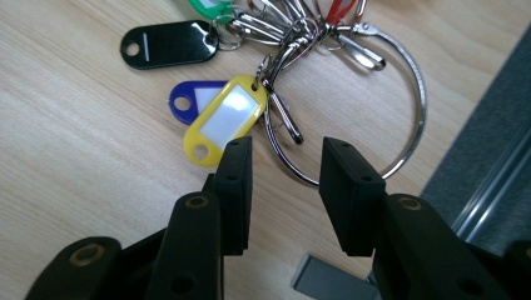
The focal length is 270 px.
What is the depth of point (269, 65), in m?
0.140
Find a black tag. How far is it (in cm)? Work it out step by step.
Pixel: (167, 43)
Opposite edges: (120, 51), (217, 38)
Size in pixels = sqrt((217 - 120)^2 + (51 - 38)^2) = 98 px
Actual size: about 4.8 cm
Distance from the camera = focal length * actual size / size in pixels = 270 * 4.8 / 98 = 13.2 cm
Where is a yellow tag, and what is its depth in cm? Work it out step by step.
Pixel: (223, 118)
Opposite edges: (192, 161), (251, 87)
Size in pixels = sqrt((251 - 192)^2 + (161 - 87)^2) = 95 px
Actual size: about 4.7 cm
Distance from the camera = focal length * actual size / size in pixels = 270 * 4.7 / 95 = 13.4 cm
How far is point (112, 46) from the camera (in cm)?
13.3
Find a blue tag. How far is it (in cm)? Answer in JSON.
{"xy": [188, 99], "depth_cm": 13.7}
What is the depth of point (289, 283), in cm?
15.0
